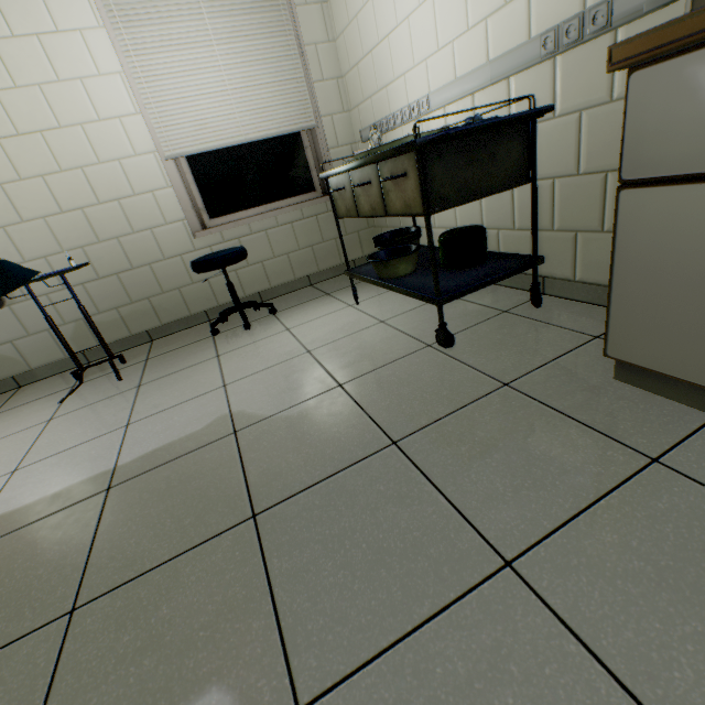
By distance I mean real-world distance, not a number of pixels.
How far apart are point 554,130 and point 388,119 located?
1.37 metres

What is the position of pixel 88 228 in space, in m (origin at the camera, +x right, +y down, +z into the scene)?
(-2.00, -0.94, 2.67)

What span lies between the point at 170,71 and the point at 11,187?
4.50 feet

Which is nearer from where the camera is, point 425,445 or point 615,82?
point 425,445

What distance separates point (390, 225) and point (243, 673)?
10.4 ft

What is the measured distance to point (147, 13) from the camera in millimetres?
2396

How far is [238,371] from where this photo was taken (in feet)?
6.74

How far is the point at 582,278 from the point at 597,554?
4.72 feet

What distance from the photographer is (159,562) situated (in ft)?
3.30

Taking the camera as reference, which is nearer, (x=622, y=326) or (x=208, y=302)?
(x=622, y=326)

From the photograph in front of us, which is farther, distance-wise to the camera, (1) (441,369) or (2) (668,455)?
(1) (441,369)

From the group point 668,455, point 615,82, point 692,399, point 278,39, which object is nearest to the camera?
point 668,455

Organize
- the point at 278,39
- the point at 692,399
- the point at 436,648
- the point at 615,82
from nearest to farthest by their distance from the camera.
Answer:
1. the point at 436,648
2. the point at 692,399
3. the point at 615,82
4. the point at 278,39

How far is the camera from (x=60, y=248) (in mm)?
2635

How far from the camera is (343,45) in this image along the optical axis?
285cm

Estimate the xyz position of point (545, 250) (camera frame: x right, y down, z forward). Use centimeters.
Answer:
(104, -55, 189)

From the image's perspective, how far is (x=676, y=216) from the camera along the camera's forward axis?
87cm

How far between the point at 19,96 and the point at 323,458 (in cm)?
311

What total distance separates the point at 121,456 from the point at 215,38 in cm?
294

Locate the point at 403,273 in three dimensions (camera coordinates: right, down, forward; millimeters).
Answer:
(290, -446, 1996)

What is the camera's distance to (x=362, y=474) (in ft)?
3.67

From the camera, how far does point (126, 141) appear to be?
2594mm

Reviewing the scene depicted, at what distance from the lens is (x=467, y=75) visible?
187 centimetres
